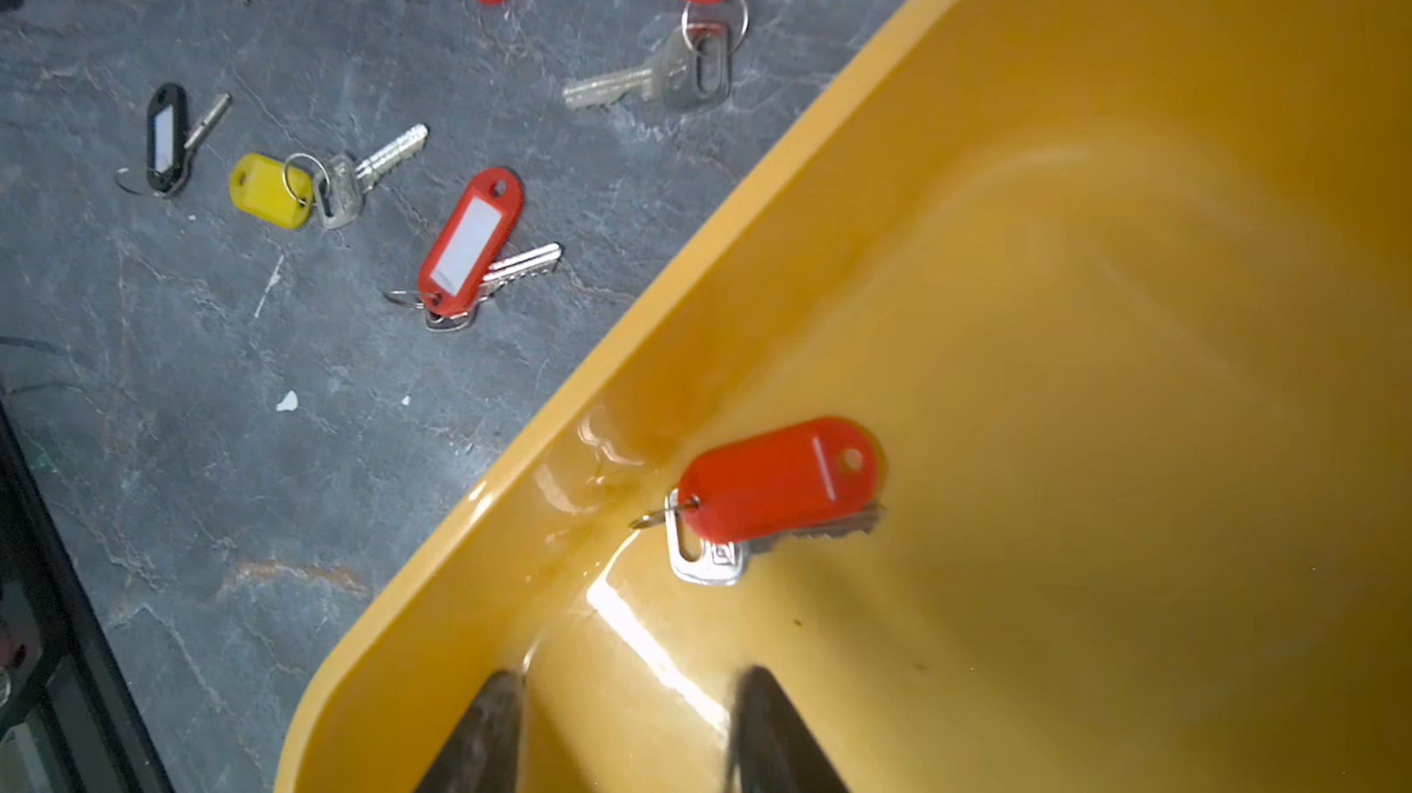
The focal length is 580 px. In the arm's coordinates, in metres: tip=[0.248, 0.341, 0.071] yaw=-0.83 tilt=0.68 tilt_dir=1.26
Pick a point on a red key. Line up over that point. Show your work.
Red key: pixel (798, 477)
Where the gripper would land: (718, 590)
Error right in the image ≈ 0.021 m
Error up in the image ≈ 0.029 m
Image right, in the arm's axes = (cos(yaw), sin(yaw)) = (cos(-0.83), sin(-0.83)) = (0.675, -0.738)
Image up, in the arm's axes = (-sin(yaw), cos(yaw)) = (0.738, 0.675)
Move = error right * image right + error up * image up = 0.021 * (0.675, -0.738) + 0.029 * (0.738, 0.675) = (0.036, 0.004) m
Goal = tip + move = (0.248, 0.341) + (0.036, 0.004) = (0.284, 0.345) m
Distance to move = sqrt(0.036^2 + 0.004^2) = 0.036 m
Lined up before the move (within 0.02 m)? 0.036 >= 0.02, so no
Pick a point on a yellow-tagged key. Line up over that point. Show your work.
Yellow-tagged key: pixel (262, 197)
Where the gripper would land: (718, 590)
Error right in the image ≈ -0.180 m
Error up in the image ≈ 0.121 m
Image right, in the arm's axes = (cos(yaw), sin(yaw)) = (cos(-0.83), sin(-0.83)) = (0.675, -0.738)
Image up, in the arm's axes = (-sin(yaw), cos(yaw)) = (0.738, 0.675)
Move = error right * image right + error up * image up = -0.180 * (0.675, -0.738) + 0.121 * (0.738, 0.675) = (-0.032, 0.215) m
Goal = tip + move = (0.248, 0.341) + (-0.032, 0.215) = (0.216, 0.556) m
Distance to move = sqrt((-0.032)^2 + 0.215^2) = 0.217 m
Lined up before the move (within 0.02 m)? 0.217 >= 0.02, so no
